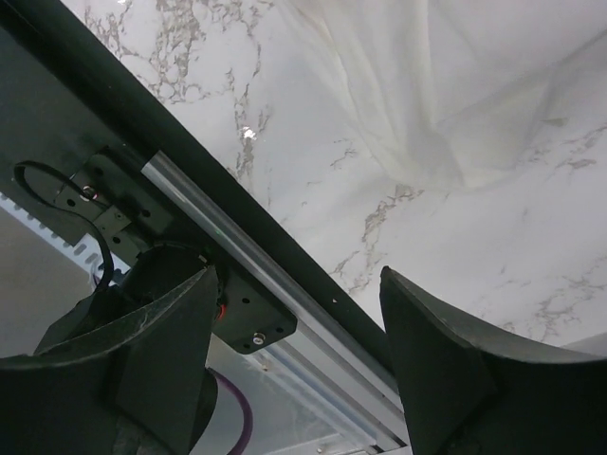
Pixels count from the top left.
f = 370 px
| depth difference (point 248,224 farther than point 449,201) (centimeters) | 4.3 |
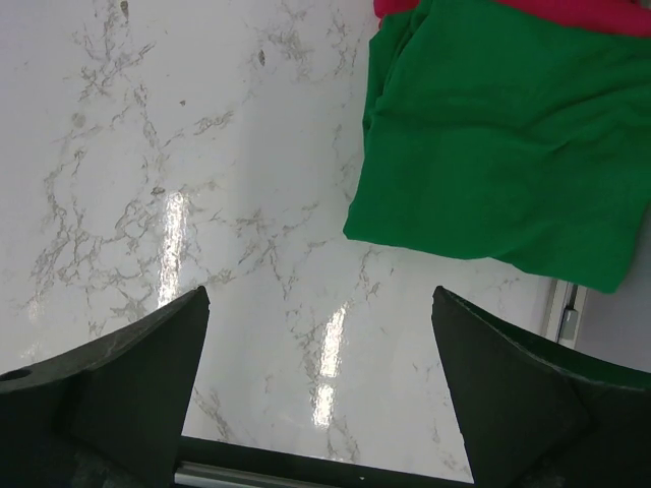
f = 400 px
| depth difference (point 15,349 farther than point 610,125) (centimeters) | 8.0 |
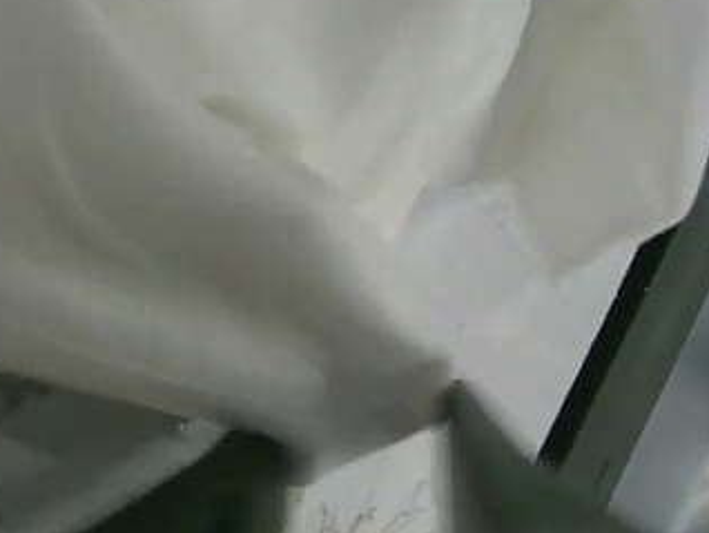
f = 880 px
| depth difference (point 687,322 farther than point 674,3) (centimeters) | 26.9 |
